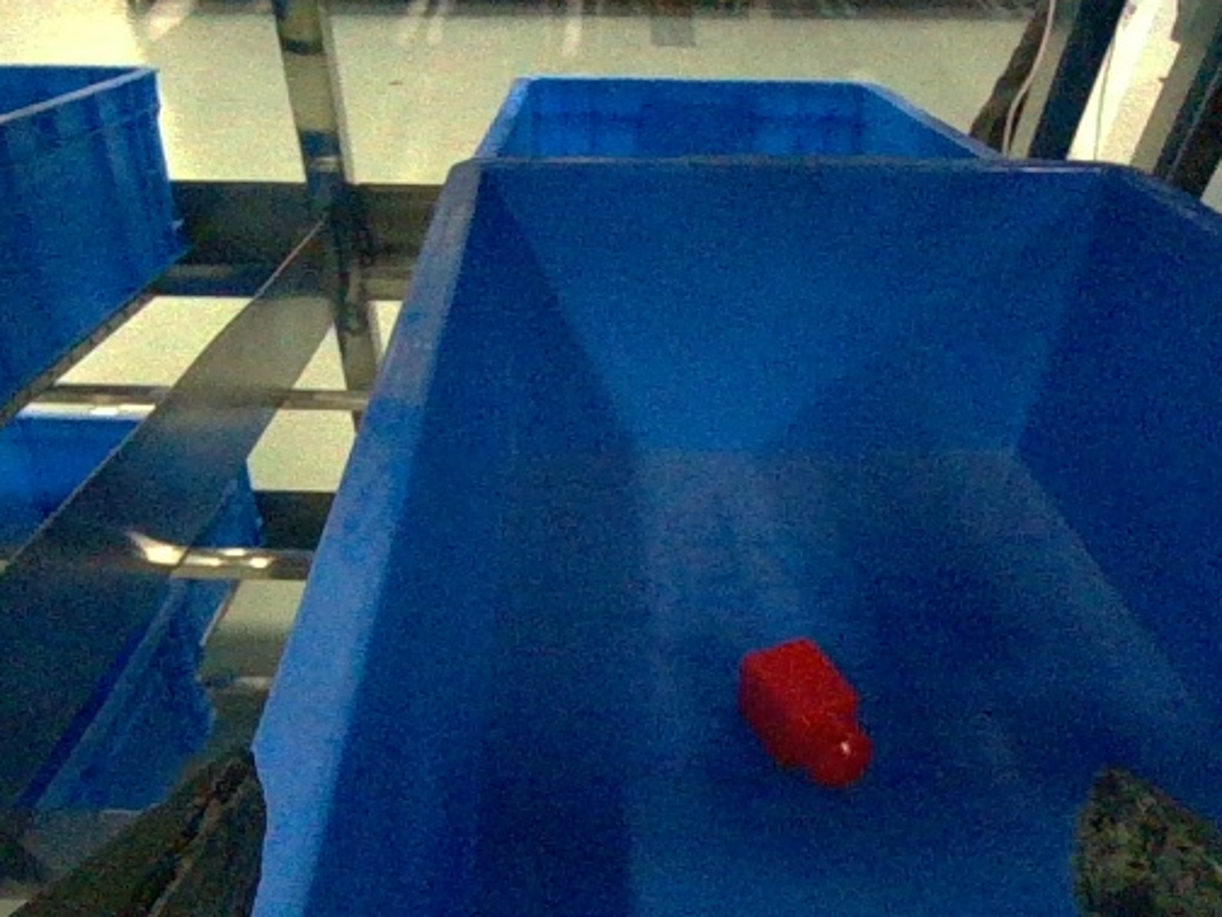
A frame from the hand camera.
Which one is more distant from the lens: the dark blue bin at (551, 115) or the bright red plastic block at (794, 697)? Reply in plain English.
Between the dark blue bin at (551, 115) and the bright red plastic block at (794, 697), the one lying at greater depth is the dark blue bin.
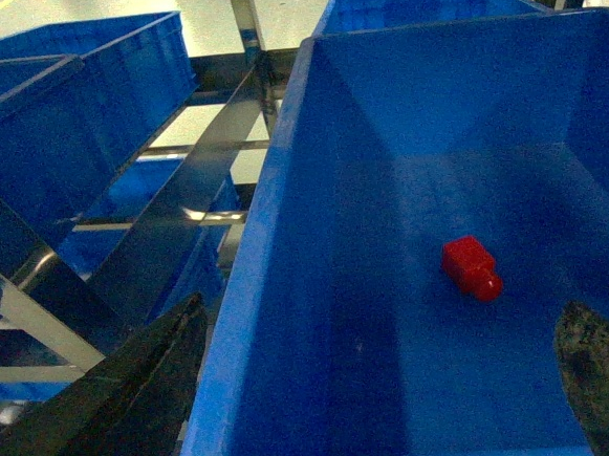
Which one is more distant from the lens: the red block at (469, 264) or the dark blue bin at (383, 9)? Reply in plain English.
Between the red block at (469, 264) and the dark blue bin at (383, 9), the one lying at greater depth is the dark blue bin.
